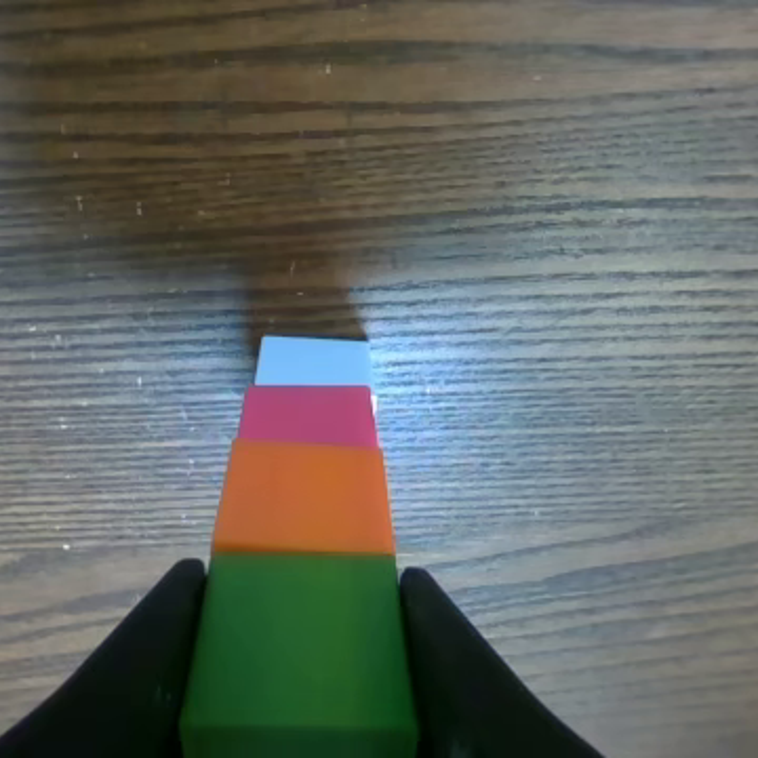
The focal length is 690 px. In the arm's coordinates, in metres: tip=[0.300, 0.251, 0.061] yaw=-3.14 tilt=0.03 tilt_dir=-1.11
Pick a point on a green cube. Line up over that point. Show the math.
Green cube: at (300, 674)
Spot straight below the gripper: (307, 370)
Gap right in the image ≈ 0.001 m
Gap up in the image ≈ 0.009 m (measured parallel to the ground, though from here the point appears below the landing spot)
Image right, in the arm's axes = (cos(yaw), sin(yaw)) = (cos(-3.14), sin(-3.14)) = (-1.000, -0.002)
Image up, in the arm's axes = (-sin(yaw), cos(yaw)) = (0.002, -1.000)
Move = gap right * image right + gap up * image up = 0.001 * (-1.000, -0.002) + 0.009 * (0.002, -1.000) = (-0.001, -0.009) m
Target = tip + move = (0.300, 0.251) + (-0.001, -0.009) = (0.299, 0.242) m
Length of the move = sqrt((-0.001)^2 + (-0.009)^2) = 0.009 m
Lined up before the move (within 0.02 m)? 0.009 < 0.02, so yes
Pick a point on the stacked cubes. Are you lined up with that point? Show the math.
Stacked cubes: at (300, 506)
Spot straight below the gripper: (307, 370)
Gap right in the image ≈ 0.000 m
Gap up in the image ≈ 0.010 m (measured parallel to the ground, though from here the point appears below the landing spot)
Image right, in the arm's axes = (cos(yaw), sin(yaw)) = (cos(-3.14), sin(-3.14)) = (-1.000, -0.002)
Image up, in the arm's axes = (-sin(yaw), cos(yaw)) = (0.002, -1.000)
Move = gap right * image right + gap up * image up = 0.000 * (-1.000, -0.002) + 0.010 * (0.002, -1.000) = (0.000, -0.010) m
Target = tip + move = (0.300, 0.251) + (0.000, -0.010) = (0.300, 0.241) m
Length of the move = sqrt(0.000^2 + (-0.010)^2) = 0.010 m
Lined up (within 0.02 m)? 0.010 < 0.02, so yes
